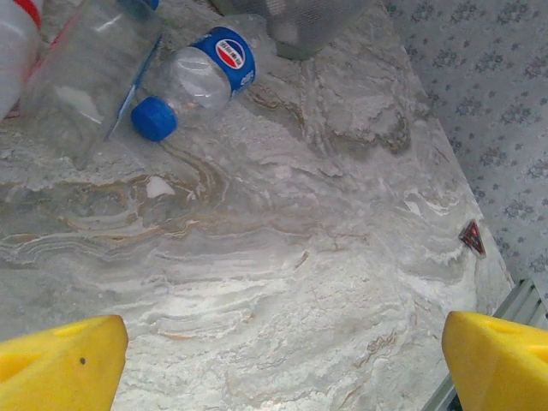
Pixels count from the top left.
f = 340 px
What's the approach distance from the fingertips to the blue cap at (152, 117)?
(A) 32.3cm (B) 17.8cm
B
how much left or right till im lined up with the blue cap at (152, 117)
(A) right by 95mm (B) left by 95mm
B
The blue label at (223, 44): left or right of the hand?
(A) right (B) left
B
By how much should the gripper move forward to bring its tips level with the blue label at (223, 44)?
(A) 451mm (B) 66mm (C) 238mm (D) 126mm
C
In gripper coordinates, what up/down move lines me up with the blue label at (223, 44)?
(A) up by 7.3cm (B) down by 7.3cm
A
